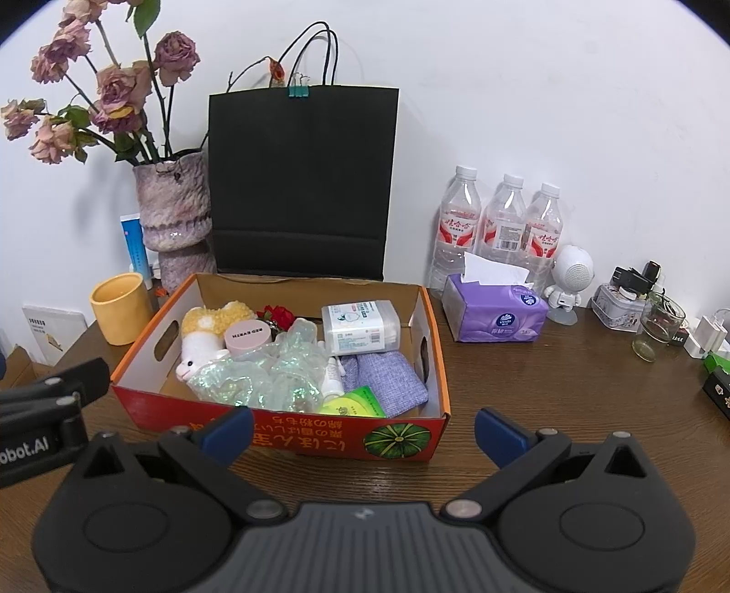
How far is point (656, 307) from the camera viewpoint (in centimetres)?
46.1

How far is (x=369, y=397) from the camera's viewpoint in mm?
331

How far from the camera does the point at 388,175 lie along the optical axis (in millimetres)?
384

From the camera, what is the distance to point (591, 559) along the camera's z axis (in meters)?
0.036

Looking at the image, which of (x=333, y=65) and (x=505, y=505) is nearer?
(x=505, y=505)

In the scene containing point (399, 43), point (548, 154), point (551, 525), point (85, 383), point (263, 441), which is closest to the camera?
point (551, 525)

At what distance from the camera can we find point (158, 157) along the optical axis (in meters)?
0.389

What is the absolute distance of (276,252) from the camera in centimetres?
45.7

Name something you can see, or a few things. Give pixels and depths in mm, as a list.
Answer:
- iridescent wrap [269, 379]: 319 mm
- filled cardboard box [292, 436]: 287 mm
- lilac pouch [383, 379]: 353 mm
- pink jar [249, 339]: 366 mm

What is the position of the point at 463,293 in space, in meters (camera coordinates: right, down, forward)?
(0.133, -0.049, 0.447)

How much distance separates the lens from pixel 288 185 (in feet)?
1.321

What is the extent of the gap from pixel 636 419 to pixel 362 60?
652 millimetres

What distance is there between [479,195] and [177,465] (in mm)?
550

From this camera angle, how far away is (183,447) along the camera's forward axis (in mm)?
74

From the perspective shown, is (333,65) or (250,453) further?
(333,65)

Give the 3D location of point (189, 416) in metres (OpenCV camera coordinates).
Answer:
(-0.163, 0.080, 0.279)

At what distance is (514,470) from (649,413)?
0.488 metres

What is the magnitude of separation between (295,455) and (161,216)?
396 millimetres
